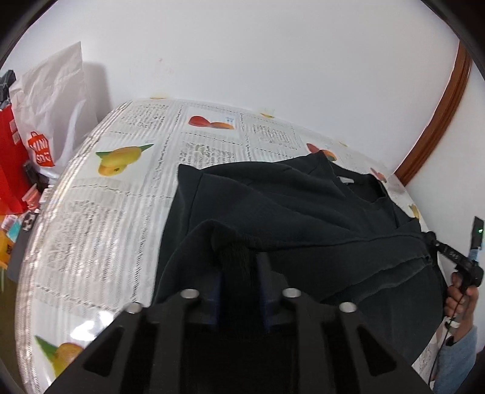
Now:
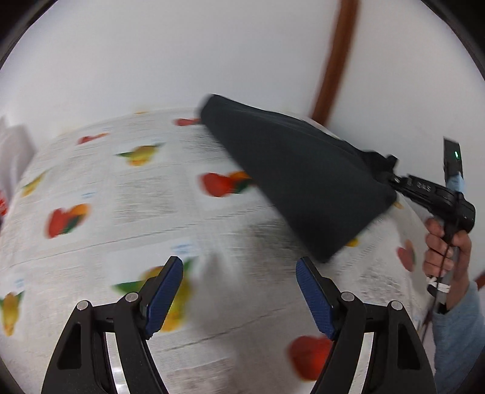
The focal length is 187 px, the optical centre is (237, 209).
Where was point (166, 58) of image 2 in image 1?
[311, 74]
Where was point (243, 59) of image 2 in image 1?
[371, 107]
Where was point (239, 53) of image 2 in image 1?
[370, 99]
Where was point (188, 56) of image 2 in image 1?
[330, 82]
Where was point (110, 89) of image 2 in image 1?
[239, 76]
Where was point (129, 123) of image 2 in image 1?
[257, 127]
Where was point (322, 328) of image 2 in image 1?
on the gripper
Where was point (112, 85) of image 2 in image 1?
[244, 73]
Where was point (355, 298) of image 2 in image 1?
on the gripper
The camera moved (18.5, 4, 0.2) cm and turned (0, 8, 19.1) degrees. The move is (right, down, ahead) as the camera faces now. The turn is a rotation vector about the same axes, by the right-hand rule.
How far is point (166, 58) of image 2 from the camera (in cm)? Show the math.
Same point in image 1: (311, 74)
Lens distortion: too large to triangulate
Estimated depth ≈ 31.9 cm
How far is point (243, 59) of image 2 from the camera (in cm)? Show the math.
Same point in image 1: (371, 107)
Lens distortion: too large to triangulate
Estimated depth ≈ 38.8 cm
